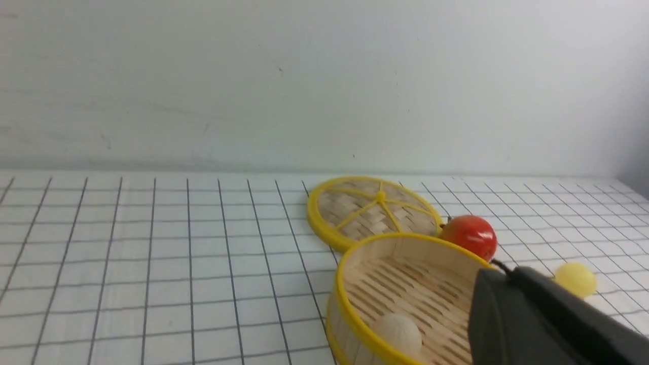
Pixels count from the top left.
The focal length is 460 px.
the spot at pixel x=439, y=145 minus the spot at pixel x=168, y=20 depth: 26.2 cm.
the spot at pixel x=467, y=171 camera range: 95.2 cm.
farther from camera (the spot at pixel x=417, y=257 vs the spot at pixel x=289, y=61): The spot at pixel x=289, y=61.
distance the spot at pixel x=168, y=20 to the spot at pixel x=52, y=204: 30.1 cm.
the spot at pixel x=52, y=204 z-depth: 63.8 cm.
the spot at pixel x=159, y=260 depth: 58.0 cm.
